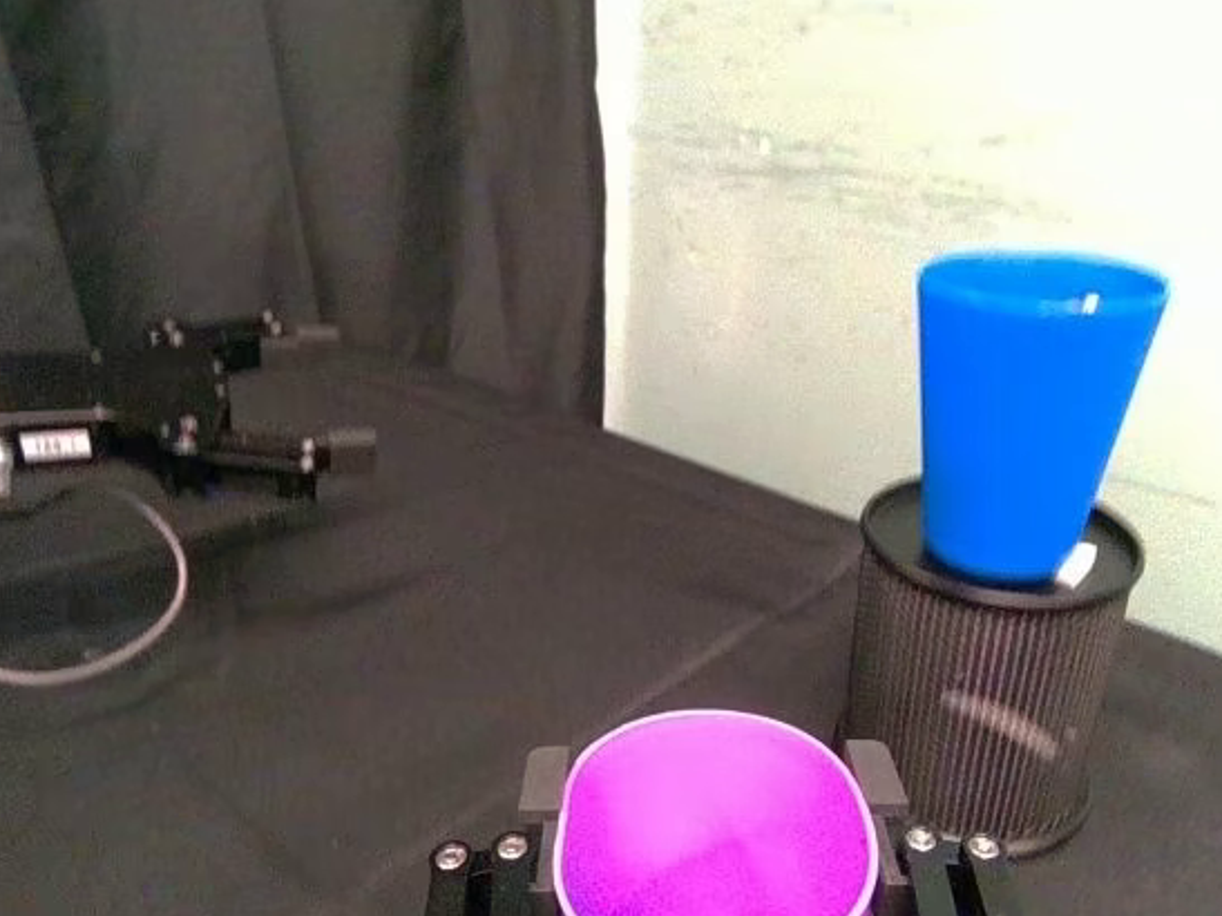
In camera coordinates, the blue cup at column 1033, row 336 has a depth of 8.3 inches.
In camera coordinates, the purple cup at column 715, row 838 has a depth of 6.6 inches.
